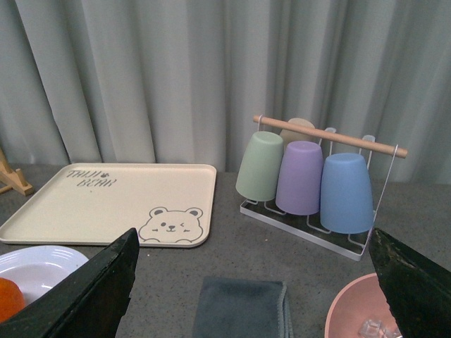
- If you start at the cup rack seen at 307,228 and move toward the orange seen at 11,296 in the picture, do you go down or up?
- Down
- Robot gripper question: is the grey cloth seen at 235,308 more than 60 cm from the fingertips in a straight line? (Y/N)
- N
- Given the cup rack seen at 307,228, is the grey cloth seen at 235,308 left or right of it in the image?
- Left
